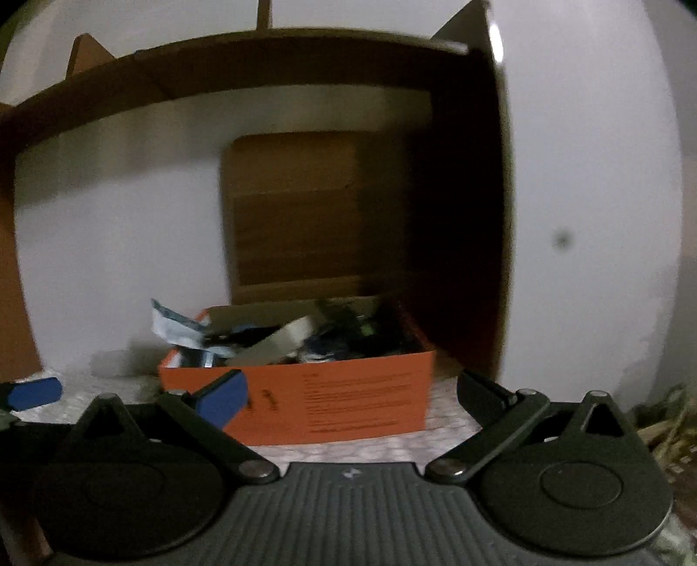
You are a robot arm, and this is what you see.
Q: Which one is closer to the lens, pixel x=322, y=446 or pixel x=325, y=270, in this image?
A: pixel x=322, y=446
Q: What's the depth to the box at x=348, y=400?
A: 0.291 m
Q: What's the spatial distance between the box at x=348, y=400 and pixel x=322, y=446?
A: 0.062 m
Q: which of pixel x=585, y=521 and pixel x=340, y=449 does the camera see from farther away
A: pixel x=340, y=449
Q: Hey, which is nearer the camera, pixel x=346, y=365 or pixel x=303, y=502?
A: pixel x=303, y=502
Q: What's the distance to pixel x=465, y=380 from the camera position?
A: 0.113 m
